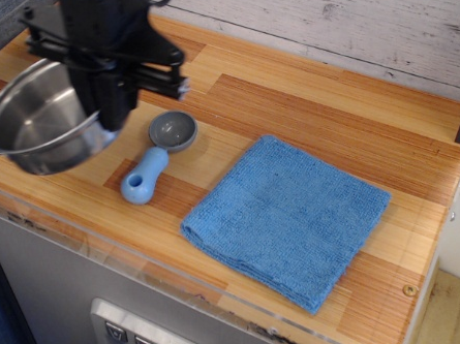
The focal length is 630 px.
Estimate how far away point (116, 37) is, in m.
0.330
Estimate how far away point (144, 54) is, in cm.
32.6
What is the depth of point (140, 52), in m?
0.327
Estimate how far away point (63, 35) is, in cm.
33.7
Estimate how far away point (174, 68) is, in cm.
33.1
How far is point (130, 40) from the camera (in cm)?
33.3
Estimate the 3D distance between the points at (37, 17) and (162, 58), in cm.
7.9
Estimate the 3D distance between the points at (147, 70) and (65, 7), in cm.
5.5
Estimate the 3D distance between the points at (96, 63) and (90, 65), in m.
0.006
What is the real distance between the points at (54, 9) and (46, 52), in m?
0.026
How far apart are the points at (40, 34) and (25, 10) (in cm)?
1.9
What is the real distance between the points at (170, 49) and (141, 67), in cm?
2.6
